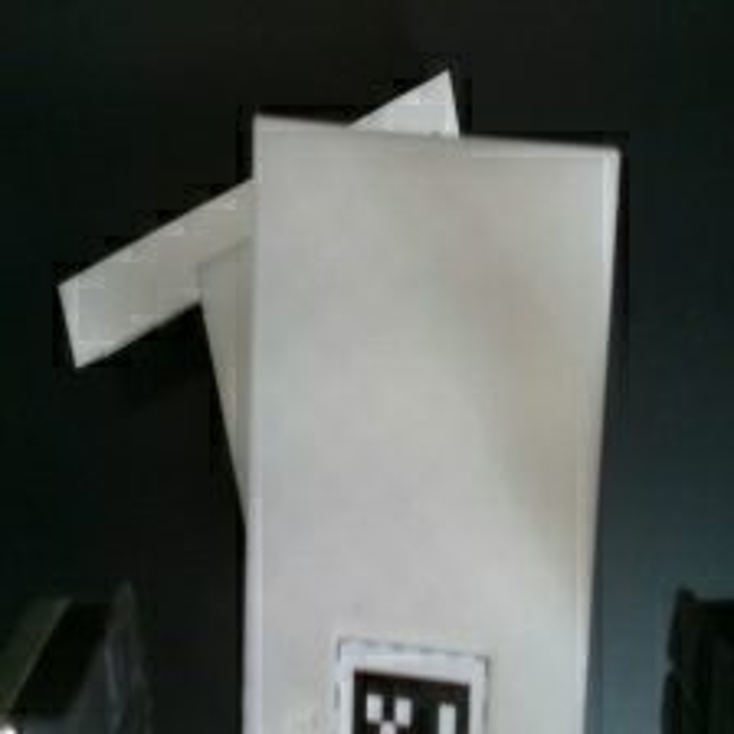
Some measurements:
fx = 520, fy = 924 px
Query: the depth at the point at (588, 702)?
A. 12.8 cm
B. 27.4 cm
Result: B
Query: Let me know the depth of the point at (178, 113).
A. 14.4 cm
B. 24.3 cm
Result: B
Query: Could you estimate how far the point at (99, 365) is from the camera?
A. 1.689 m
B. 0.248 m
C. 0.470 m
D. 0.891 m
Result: B
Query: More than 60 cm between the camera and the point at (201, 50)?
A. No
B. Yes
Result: A
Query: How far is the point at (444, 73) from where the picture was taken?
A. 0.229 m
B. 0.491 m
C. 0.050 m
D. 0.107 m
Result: A
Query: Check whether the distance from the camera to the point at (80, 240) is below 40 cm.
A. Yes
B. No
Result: A
